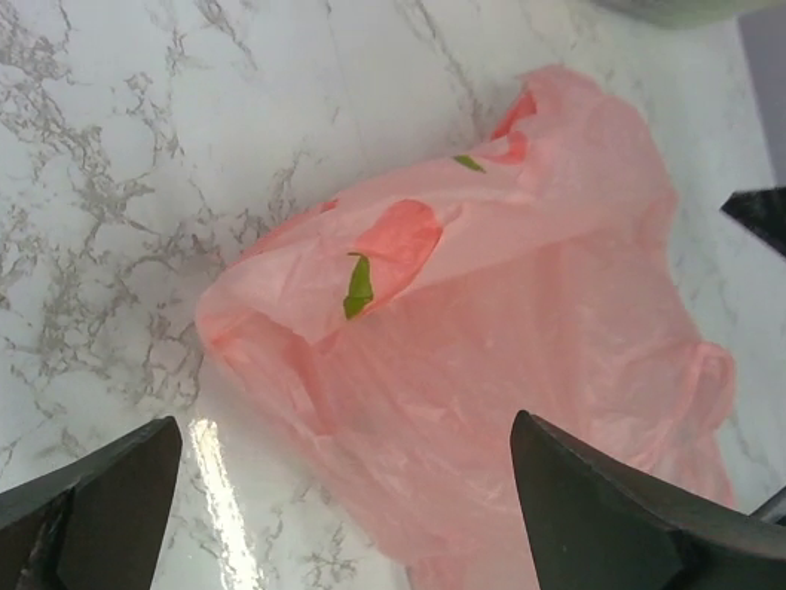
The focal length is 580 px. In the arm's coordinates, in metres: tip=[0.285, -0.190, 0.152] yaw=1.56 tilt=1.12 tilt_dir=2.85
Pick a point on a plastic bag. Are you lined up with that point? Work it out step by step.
Plastic bag: at (464, 290)
Spot straight below the gripper: (196, 443)
Offset right in the image ≈ 0.125 m
Offset up in the image ≈ 0.079 m
Image right, in the arm's axes = (cos(yaw), sin(yaw)) = (cos(1.56), sin(1.56)) = (0.011, 1.000)
Image up, in the arm's axes = (-sin(yaw), cos(yaw)) = (-1.000, 0.011)
Move = offset right · image right + offset up · image up = 0.125 · (0.011, 1.000) + 0.079 · (-1.000, 0.011) = (-0.078, 0.126) m
Target = tip + move = (0.285, -0.190) + (-0.078, 0.126) = (0.207, -0.064) m
Distance to move = √((-0.078)² + 0.126²) = 0.148 m
Lined up (within 0.02 m)? 0.148 ≥ 0.02, so no
